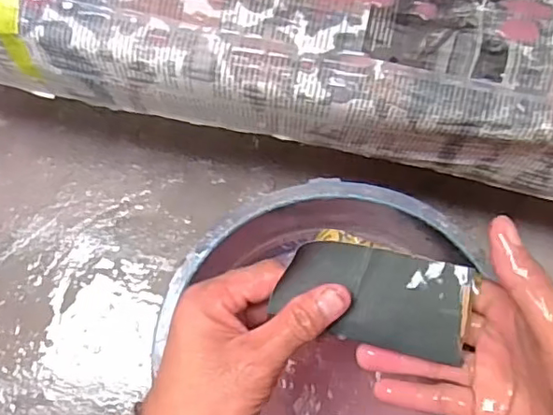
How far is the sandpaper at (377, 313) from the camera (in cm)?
34.5
